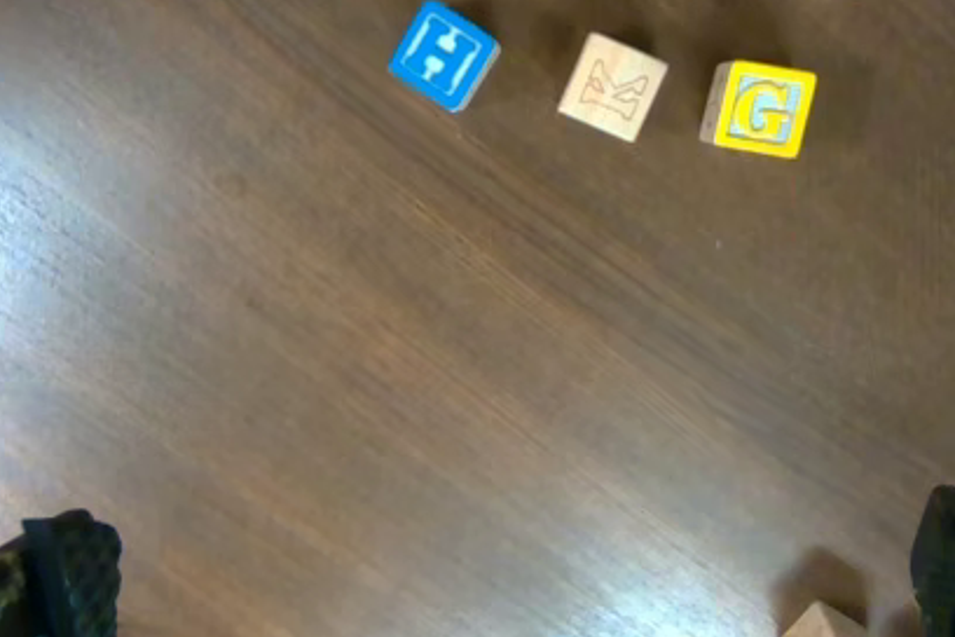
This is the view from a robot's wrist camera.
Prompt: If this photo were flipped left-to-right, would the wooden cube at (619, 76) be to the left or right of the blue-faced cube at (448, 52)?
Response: left

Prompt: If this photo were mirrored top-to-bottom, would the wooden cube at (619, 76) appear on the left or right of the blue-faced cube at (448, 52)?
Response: right

